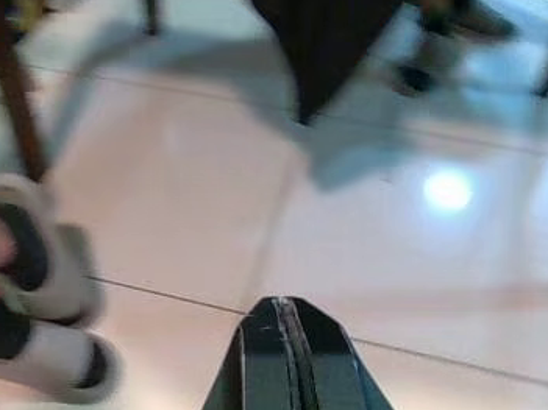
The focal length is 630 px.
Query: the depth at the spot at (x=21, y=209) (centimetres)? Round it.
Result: 86 centimetres
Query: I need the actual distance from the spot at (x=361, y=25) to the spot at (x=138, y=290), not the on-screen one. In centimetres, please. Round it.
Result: 57 centimetres
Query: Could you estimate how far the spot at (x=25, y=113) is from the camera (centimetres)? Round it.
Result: 114 centimetres
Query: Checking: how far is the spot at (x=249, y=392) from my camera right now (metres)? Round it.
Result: 0.08 metres
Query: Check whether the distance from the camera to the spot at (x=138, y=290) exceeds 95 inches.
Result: no
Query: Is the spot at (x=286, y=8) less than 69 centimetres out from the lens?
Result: no
